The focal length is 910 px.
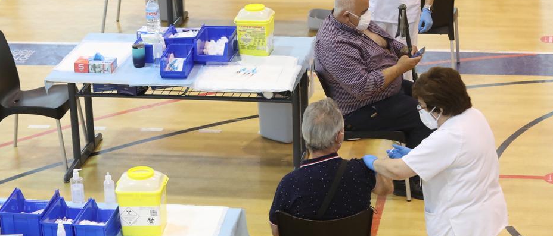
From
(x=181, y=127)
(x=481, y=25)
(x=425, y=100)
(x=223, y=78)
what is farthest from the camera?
(x=481, y=25)

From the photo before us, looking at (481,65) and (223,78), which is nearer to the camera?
(223,78)

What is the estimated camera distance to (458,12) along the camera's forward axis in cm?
928

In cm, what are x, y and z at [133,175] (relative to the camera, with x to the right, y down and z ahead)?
(-66, 26, 412)

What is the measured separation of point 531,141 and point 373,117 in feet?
5.14

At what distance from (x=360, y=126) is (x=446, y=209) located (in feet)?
5.68

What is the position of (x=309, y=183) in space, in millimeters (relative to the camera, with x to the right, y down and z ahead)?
(141, 283, 3874)

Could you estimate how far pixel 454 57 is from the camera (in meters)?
8.12

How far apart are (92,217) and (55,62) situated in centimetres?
424

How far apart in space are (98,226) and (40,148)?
2.82 meters

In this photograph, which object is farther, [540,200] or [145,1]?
[145,1]

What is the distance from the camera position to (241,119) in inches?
280

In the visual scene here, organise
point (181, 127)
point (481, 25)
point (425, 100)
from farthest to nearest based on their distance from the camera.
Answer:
1. point (481, 25)
2. point (181, 127)
3. point (425, 100)

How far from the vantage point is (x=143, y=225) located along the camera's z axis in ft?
13.6

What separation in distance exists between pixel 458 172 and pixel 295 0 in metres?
6.17

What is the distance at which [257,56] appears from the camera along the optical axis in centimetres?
622

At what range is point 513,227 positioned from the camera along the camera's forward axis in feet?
18.1

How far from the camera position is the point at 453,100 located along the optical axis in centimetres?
396

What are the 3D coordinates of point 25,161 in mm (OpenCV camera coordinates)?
(-1806, 318, 6472)

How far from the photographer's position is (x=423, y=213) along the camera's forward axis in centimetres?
574

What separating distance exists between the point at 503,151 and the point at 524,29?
8.98ft

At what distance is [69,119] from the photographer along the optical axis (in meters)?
7.13

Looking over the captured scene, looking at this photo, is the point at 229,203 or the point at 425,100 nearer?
the point at 425,100
